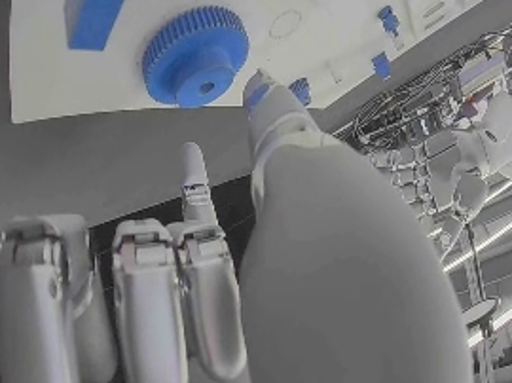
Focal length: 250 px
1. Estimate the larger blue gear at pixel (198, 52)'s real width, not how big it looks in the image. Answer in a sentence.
In reality, the larger blue gear at pixel (198, 52) is 5.4 centimeters wide.
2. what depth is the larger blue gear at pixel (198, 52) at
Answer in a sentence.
In camera coordinates, the larger blue gear at pixel (198, 52) has a depth of 11.6 centimeters.
